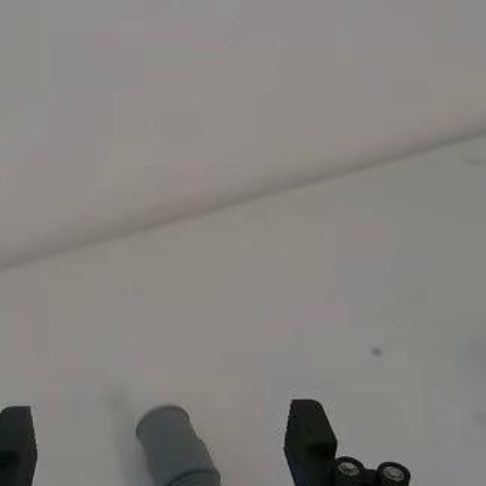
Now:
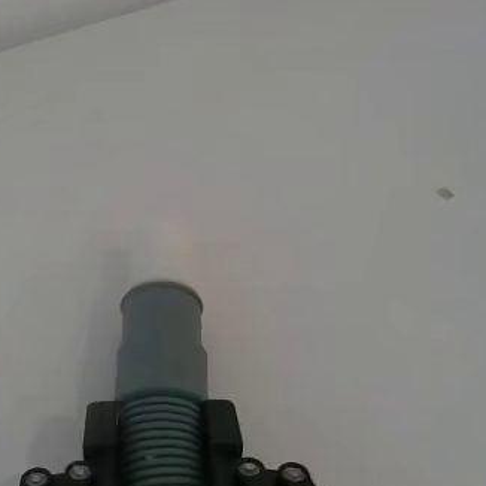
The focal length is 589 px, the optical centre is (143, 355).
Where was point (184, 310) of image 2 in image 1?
[190, 423]
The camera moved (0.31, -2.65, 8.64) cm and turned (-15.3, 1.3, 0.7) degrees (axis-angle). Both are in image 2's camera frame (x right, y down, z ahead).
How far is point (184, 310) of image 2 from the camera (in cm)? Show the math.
Same point in image 1: (190, 423)
Lens distortion: small
Corrected for the turn = (190, 423) rotated by (15.3, -1.3, -0.7) degrees = (177, 264)
Shift in y = 264 − 310 = -46 px
Pixels from centre = 264 − 355 = -91 px
Depth = (focal length × move down − pixels from centre × move ahead) ÷ shift = (589 × (-2.65) − (-91) × 8.64) ÷ (-46) = (-1560.85 − (-786.24)) ÷ (-46) = -774.61 ÷ (-46) = 16.8 cm
